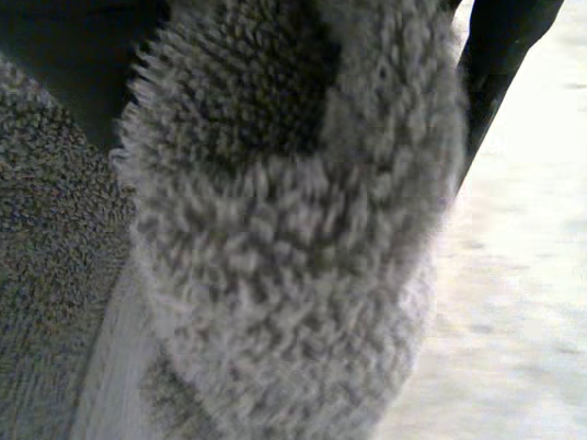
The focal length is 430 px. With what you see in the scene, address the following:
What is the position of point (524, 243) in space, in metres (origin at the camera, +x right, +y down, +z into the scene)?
(0.315, 0.032, 0.588)

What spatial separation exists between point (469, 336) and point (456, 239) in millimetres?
129

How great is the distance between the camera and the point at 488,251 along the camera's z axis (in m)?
0.578

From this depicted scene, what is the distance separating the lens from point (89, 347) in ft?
1.567

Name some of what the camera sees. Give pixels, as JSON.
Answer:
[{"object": "grey towel", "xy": [298, 236]}]

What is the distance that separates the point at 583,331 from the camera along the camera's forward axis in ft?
1.769

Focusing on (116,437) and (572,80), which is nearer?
(116,437)

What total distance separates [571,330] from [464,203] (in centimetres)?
20.6

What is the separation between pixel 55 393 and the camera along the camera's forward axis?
45.4 centimetres

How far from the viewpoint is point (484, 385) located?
19.62 inches

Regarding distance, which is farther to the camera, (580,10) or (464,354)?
(580,10)

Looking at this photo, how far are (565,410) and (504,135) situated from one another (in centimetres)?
39.5

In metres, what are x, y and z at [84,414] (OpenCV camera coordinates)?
(-0.217, 0.202, 0.448)

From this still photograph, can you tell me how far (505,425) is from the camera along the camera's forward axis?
482 mm

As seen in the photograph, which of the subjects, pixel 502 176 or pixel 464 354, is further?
pixel 502 176

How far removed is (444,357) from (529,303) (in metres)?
0.141

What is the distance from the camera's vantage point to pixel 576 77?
0.750 metres

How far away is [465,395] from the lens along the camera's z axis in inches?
19.37
